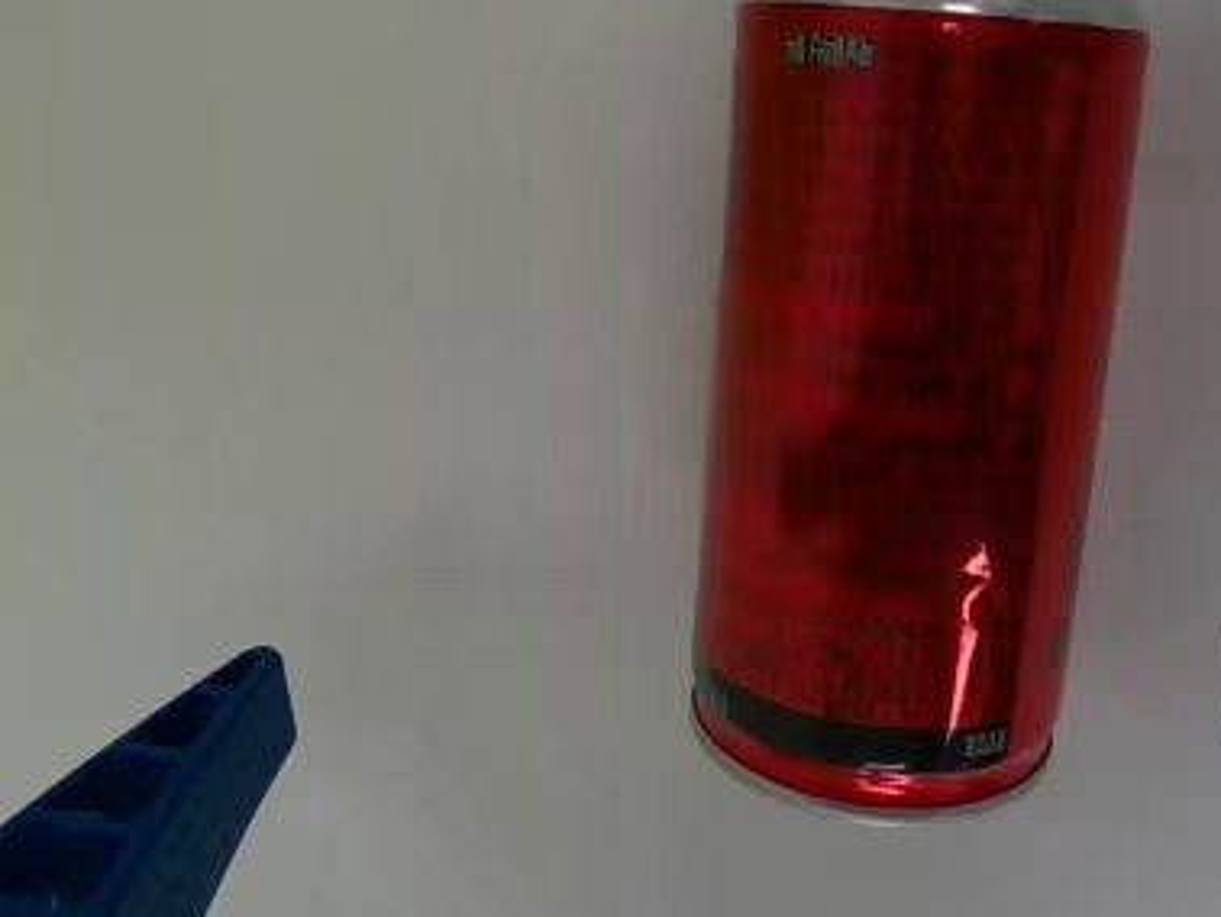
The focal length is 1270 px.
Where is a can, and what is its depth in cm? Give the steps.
Pixel: (915, 389)
Edge pixels: (716, 366), (1099, 404)
Size in pixels = √((1099 − 716)² + (404 − 366)²) = 385 px
True size ≈ 4.8 cm
Distance from the camera = focal length × true size ÷ size in pixels = 1270 × 4.8 ÷ 385 = 15.8 cm
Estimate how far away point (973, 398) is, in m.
0.150
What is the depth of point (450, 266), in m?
0.217
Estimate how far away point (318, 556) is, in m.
0.239
